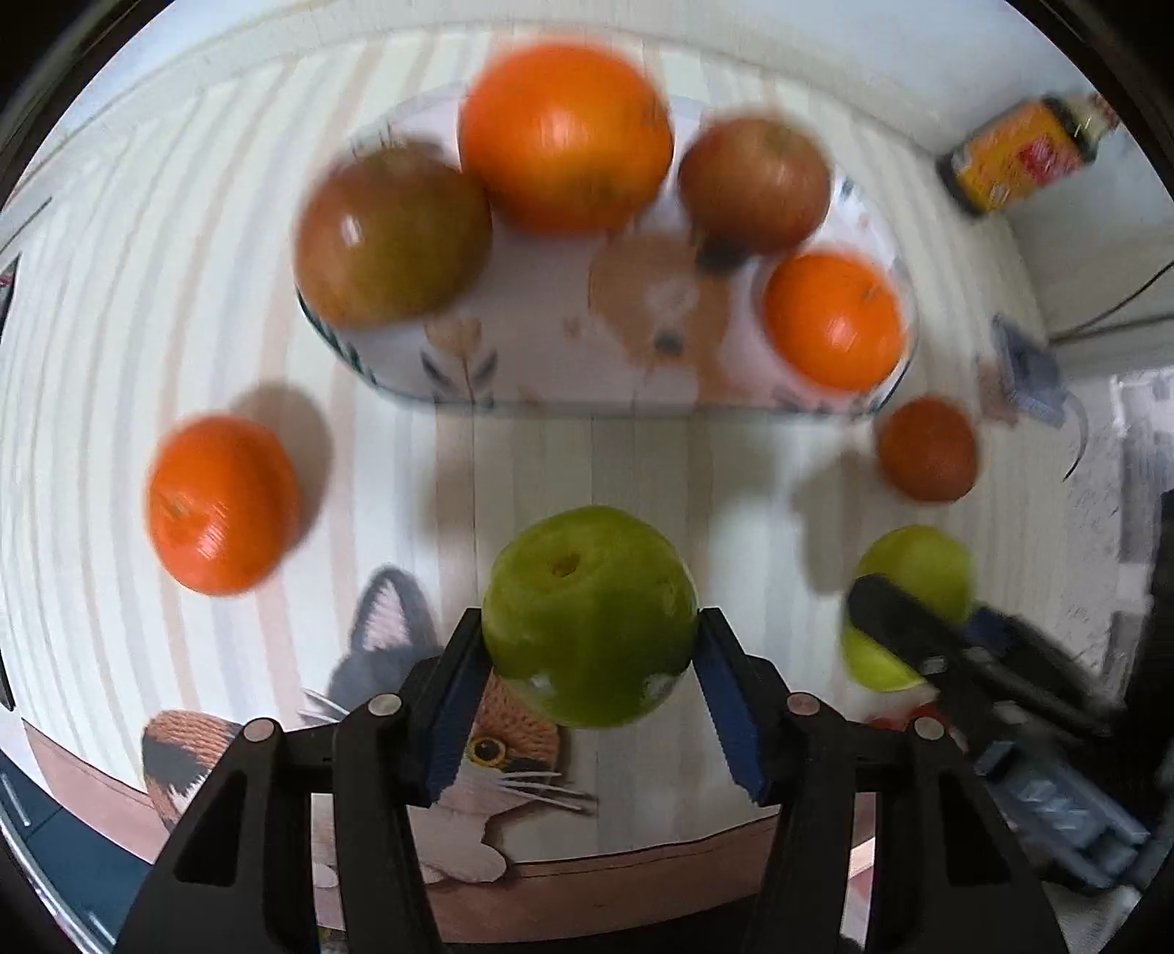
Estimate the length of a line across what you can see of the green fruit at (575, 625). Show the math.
Physical size ≈ 5.0 cm
Edge pixels: (491, 658), (690, 580)
Apparent size = √((690 - 491)² + (658 - 580)²) = 214 px
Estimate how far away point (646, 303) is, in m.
0.182
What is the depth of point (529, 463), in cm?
17.9
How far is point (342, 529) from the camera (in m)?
0.166
